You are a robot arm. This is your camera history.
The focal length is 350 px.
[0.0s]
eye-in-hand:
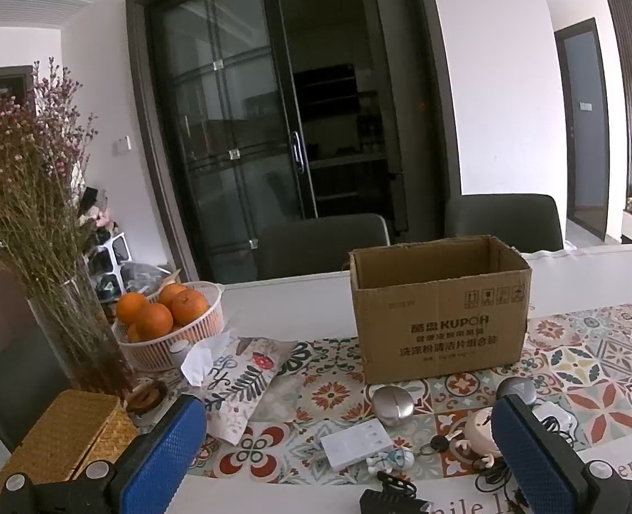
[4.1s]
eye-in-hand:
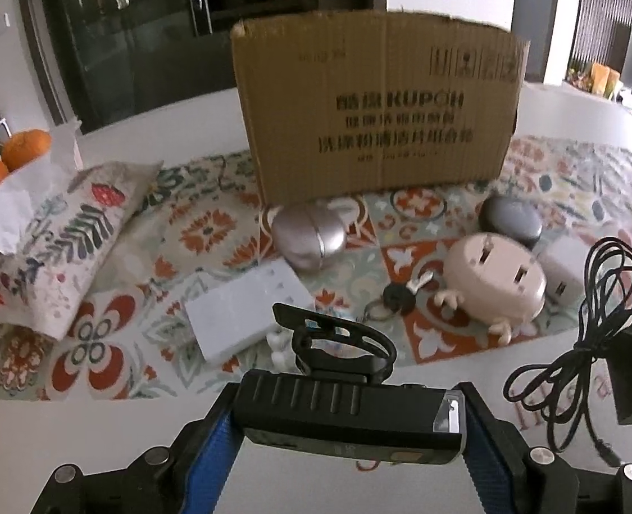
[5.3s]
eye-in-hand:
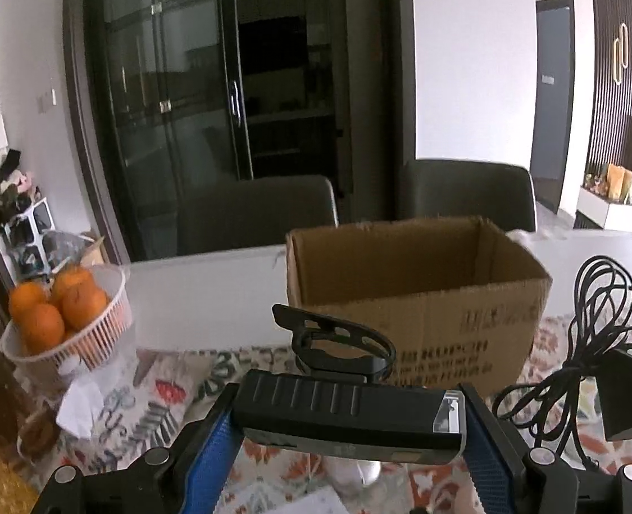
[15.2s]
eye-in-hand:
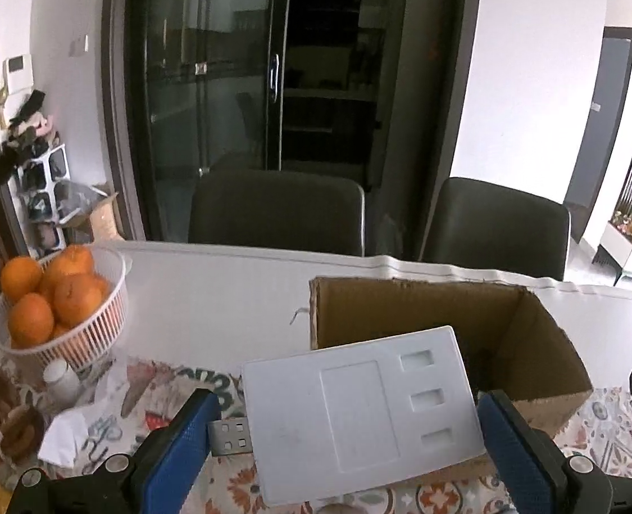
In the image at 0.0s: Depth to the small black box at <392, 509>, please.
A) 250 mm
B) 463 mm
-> A)
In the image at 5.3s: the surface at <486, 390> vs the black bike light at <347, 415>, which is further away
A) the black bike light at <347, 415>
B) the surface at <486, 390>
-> B)
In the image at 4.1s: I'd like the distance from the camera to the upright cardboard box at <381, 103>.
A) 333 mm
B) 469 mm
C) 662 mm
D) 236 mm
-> D)
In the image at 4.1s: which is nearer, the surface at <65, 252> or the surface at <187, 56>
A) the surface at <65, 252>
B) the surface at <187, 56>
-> A)
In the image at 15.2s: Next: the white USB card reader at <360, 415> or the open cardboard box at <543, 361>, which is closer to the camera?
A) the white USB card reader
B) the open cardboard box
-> A)
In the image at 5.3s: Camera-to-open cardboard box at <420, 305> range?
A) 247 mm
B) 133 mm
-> A)
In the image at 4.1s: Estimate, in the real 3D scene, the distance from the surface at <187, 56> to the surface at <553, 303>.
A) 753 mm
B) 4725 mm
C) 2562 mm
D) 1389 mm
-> A)
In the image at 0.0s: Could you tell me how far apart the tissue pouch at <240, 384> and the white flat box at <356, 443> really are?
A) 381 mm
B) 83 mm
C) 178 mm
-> C)
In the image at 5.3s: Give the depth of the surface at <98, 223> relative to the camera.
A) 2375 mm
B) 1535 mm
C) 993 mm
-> B)
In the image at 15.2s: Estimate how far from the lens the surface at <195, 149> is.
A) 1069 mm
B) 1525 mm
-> B)
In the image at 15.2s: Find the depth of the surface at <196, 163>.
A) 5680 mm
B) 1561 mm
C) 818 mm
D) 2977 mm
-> B)
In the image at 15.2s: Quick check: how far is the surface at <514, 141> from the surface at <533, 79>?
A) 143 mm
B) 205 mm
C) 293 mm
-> C)
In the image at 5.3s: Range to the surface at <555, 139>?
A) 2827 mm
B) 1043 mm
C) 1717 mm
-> A)
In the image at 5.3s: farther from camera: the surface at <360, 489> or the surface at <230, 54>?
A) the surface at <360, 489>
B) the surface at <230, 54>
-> B)
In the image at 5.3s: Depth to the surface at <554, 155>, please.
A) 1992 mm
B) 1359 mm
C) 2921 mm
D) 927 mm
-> C)
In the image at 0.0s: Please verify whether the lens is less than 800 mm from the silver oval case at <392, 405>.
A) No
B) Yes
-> B)
